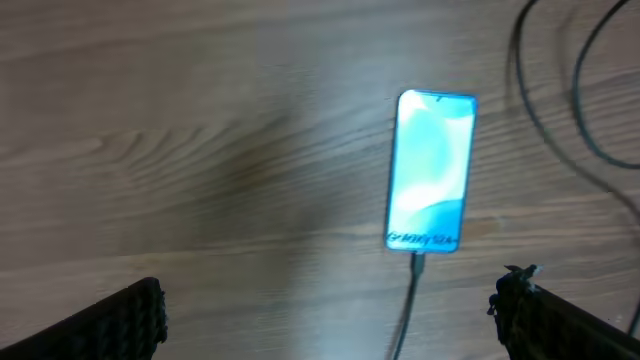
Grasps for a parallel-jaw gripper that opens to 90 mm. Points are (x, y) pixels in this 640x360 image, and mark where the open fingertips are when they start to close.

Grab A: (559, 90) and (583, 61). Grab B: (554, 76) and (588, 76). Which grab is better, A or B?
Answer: B

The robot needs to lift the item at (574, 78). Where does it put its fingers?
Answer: [[558, 74], [585, 76]]

